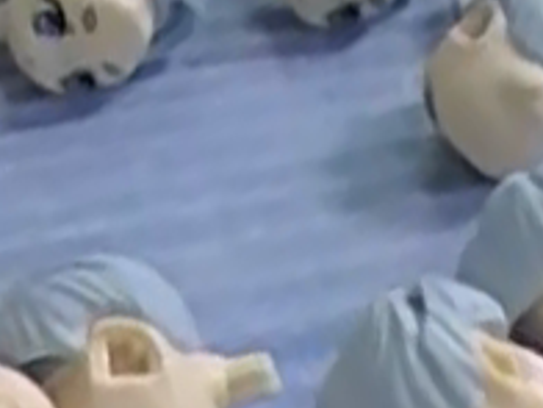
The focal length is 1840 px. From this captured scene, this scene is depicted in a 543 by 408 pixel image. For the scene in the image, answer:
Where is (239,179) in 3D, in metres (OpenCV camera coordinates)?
(-0.004, -0.003, 0.236)

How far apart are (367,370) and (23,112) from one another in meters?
0.09

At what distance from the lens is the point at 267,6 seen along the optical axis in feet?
0.87

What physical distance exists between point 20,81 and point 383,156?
0.05m

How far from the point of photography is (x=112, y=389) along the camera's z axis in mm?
181

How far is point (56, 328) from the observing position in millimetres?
182

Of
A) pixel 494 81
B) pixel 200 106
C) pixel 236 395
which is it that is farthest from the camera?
pixel 200 106

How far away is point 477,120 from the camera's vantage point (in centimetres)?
22.8

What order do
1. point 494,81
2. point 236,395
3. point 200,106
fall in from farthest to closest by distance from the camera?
point 200,106 > point 494,81 > point 236,395

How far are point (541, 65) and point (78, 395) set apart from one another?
79 mm

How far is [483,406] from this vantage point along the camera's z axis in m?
0.18

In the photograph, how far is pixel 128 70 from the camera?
251mm

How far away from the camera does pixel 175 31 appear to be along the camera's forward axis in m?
0.26

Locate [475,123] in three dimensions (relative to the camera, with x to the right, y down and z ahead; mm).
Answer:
(25, -10, 229)

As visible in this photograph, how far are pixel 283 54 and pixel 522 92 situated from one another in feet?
0.16

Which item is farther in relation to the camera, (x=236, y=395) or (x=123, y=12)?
(x=123, y=12)

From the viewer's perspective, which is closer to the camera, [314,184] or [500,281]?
[500,281]

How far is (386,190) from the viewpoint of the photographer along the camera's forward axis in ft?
0.77

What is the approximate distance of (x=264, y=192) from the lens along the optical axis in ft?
0.77

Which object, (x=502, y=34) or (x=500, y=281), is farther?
(x=502, y=34)

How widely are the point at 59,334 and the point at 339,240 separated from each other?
2.08 inches

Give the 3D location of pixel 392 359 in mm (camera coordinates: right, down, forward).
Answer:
(12, 15, 179)
